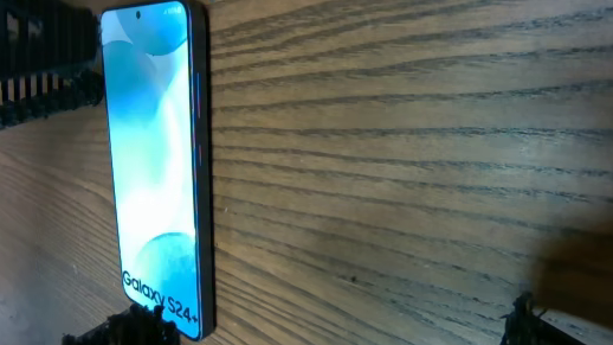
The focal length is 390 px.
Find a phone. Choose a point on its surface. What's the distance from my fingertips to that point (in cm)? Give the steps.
Where the fingertips would meet: pixel (334, 329), depth ≈ 9.5 cm
Phone: pixel (155, 57), depth ≈ 16.7 cm
Ahead = object depth − fingertip depth = 16.7 − 9.5 = 7.2 cm
Right of the fingertips ≈ -7.8 cm
Down from the fingertips ≈ -9.2 cm
Distance = √(ahead² + right² + down²) = √(7.2² + (-7.8)² + (-9.2)²) = 14.0 cm
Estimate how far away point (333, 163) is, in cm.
13.6
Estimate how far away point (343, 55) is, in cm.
12.6
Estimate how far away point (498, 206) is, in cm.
10.7
